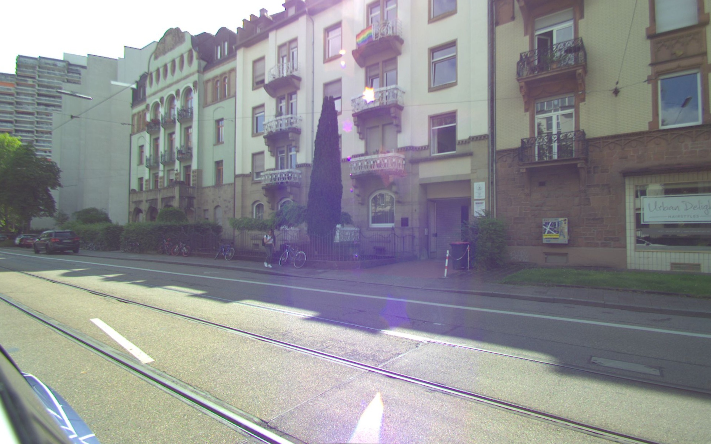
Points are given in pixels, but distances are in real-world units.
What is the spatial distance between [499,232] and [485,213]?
169 centimetres

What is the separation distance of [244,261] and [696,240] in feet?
64.6

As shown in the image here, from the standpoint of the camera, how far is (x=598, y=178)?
14.5 meters

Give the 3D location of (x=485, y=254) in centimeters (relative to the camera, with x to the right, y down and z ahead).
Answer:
(521, 125, 1422)

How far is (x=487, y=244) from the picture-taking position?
14.3 m

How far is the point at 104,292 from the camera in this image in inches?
371

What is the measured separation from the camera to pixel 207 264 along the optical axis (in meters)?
17.8

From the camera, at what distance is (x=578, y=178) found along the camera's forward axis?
1498 centimetres

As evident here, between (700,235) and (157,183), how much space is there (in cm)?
4198

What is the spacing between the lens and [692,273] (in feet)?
36.3

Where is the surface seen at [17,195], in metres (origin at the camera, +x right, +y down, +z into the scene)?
(-40.38, -2.98, 44.84)

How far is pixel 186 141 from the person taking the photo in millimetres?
33927

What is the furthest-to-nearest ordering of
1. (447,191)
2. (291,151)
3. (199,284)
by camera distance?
1. (291,151)
2. (447,191)
3. (199,284)

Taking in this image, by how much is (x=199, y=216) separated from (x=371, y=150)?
1836 cm

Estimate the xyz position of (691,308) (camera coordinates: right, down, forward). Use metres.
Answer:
(7.07, 1.76, 7.66)

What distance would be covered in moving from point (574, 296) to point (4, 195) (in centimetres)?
5856

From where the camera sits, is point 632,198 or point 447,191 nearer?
point 632,198

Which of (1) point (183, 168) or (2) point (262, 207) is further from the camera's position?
(1) point (183, 168)

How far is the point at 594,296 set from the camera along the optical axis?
28.9 feet

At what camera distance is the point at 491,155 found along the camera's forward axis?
17.1m

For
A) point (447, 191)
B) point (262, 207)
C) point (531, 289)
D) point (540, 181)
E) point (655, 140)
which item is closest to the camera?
point (531, 289)

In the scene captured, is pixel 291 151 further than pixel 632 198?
Yes

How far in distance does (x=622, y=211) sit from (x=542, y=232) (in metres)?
2.83
